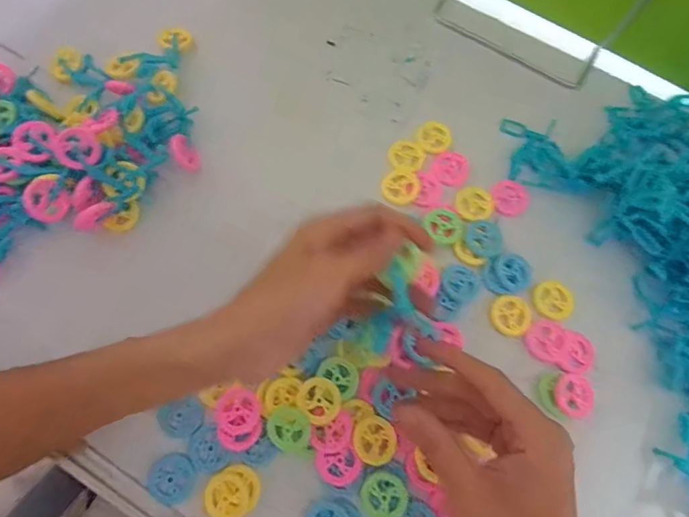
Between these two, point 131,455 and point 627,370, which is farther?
point 627,370

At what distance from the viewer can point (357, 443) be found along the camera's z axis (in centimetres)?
31.6

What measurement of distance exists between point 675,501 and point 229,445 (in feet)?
0.99

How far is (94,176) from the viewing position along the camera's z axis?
32.3 centimetres

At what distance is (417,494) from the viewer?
319mm

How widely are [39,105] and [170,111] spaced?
9.8cm

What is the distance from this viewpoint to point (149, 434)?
0.31m

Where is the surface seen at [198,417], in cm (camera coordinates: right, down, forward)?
(-10.1, 10.8, 31.8)

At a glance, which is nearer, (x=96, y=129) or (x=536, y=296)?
(x=96, y=129)

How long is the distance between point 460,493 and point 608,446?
0.17 m

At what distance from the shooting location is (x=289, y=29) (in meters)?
0.41

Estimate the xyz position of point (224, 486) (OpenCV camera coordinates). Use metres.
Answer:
(-0.080, 0.149, 0.308)

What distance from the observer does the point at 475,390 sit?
0.26 meters

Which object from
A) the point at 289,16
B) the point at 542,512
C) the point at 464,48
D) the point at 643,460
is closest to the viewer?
the point at 542,512

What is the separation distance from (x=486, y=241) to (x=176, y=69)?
295 mm

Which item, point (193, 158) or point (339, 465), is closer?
point (339, 465)

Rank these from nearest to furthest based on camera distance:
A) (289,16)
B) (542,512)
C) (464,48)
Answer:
(542,512) < (289,16) < (464,48)

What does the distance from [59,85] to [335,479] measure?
387mm

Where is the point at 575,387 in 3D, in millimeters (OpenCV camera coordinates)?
(162, 90, 343)

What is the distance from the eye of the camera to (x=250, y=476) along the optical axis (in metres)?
0.31

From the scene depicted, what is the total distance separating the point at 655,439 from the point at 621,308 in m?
0.09

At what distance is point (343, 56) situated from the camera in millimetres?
416

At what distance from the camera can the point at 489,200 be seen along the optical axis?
1.238 feet
